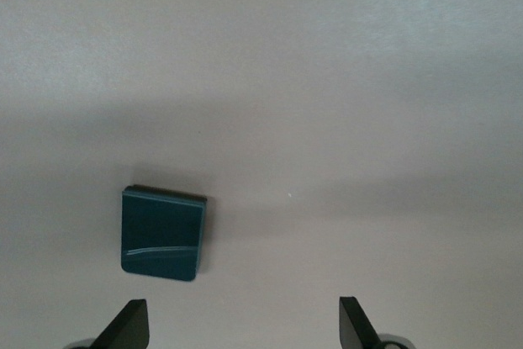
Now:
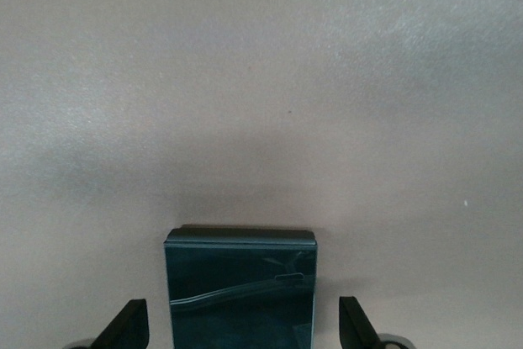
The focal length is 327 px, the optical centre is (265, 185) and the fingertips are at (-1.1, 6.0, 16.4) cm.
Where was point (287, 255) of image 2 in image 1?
[189, 208]
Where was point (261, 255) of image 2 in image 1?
[175, 206]
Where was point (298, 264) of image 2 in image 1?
[193, 214]
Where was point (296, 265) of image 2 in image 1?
[192, 214]
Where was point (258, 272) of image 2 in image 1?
[172, 215]
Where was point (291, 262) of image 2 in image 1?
[189, 212]
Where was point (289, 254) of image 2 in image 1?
[190, 207]
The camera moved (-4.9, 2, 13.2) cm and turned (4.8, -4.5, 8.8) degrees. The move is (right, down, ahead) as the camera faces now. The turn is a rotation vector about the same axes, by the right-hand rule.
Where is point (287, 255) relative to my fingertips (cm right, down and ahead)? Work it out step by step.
Match in image 1: (189, 208)
Lens distortion: small
Without the rotation = (189, 208) rotated by (-4.8, 4.5, -8.8) degrees = (221, 245)
Shift in x = 221 − 287 = -66 px
Pixels from centre = 221 − 265 = -44 px
Depth = (focal length × move right − pixels from centre × move ahead) / shift = (327 × (-4.9) − (-44) × 13.2) / (-66) = (-1602.3 − (-580.8)) / (-66) = -1021.5 / (-66) = 15.5 cm
Right of the camera = (x − centre x) × depth / focal length = (287 − 265) × 15.5 / 327 = 1.0 cm
Down from the camera = (y − centre y) × depth / focal length = (255 − 185) × 15.5 / 327 = 3.3 cm
From the fingertips = (right, down, depth) − fingertips = (1.0, 3.3, 15.5) − (-1.1, 6.0, 16.4) = (2.1, -2.7, -0.9) cm
Would closing now pinch that exact spot? no
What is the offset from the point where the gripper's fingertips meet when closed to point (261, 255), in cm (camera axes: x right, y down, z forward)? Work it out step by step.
Match in image 1: (175, 206)
Lens distortion: small
Without the rotation = (175, 206) rotated by (-4.8, 4.5, -8.8) degrees = (208, 245)
Shift in x = 208 − 261 = -53 px
Pixels from centre = 208 − 265 = -57 px
Depth = (focal length × move right − pixels from centre × move ahead) / shift = (327 × (-4.9) − (-57) × 13.2) / (-53) = (-1602.3 − (-752.4)) / (-53) = -849.9 / (-53) = 16.0 cm
Right of the camera = (x − centre x) × depth / focal length = (261 − 265) × 16.0 / 327 = -0.2 cm
Down from the camera = (y − centre y) × depth / focal length = (255 − 185) × 16.0 / 327 = 3.4 cm
From the fingertips = (right, down, depth) − fingertips = (-0.2, 3.4, 16.0) − (-1.1, 6.0, 16.4) = (0.9, -2.6, -0.4) cm
Would closing now pinch that exact spot? no
